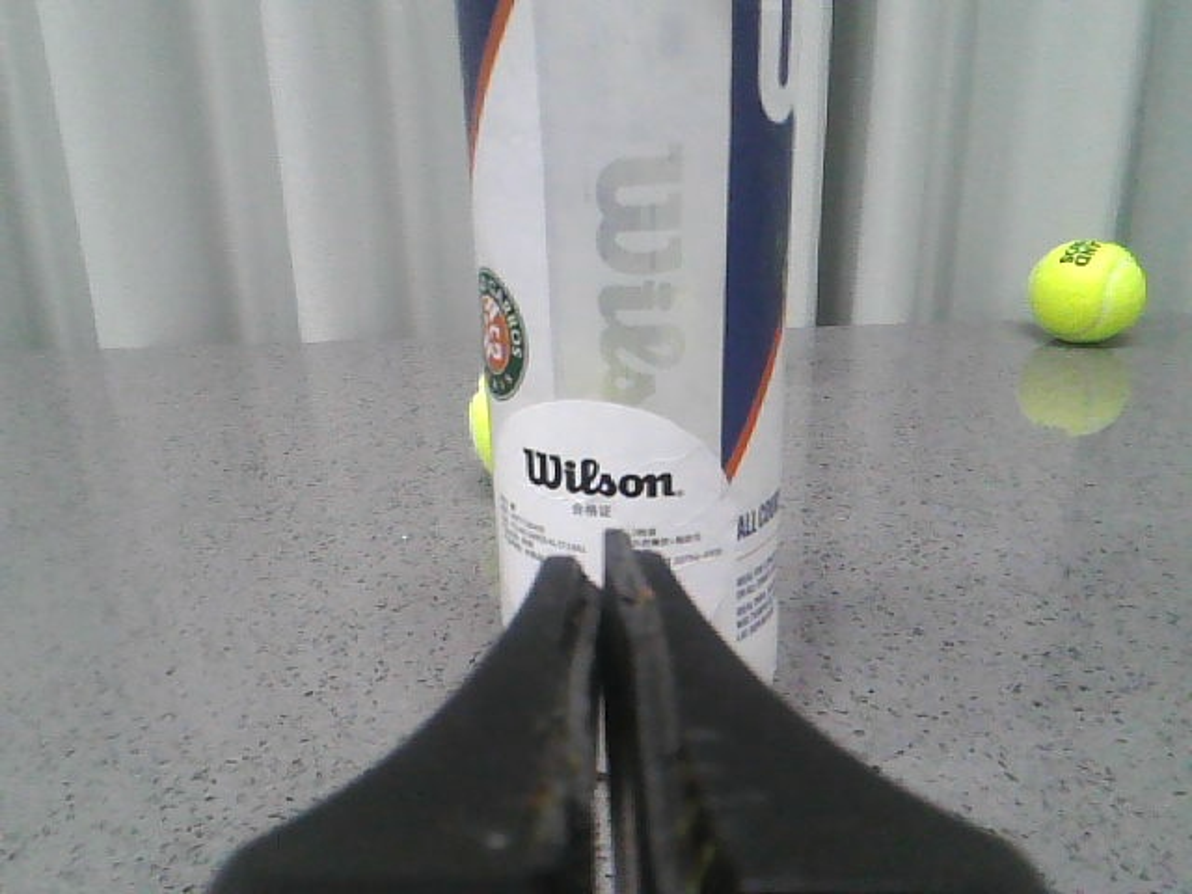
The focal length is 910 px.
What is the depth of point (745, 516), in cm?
21.3
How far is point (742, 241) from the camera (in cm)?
19.0
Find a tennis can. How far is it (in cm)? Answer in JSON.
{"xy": [634, 317], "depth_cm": 18.9}
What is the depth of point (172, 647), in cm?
29.9
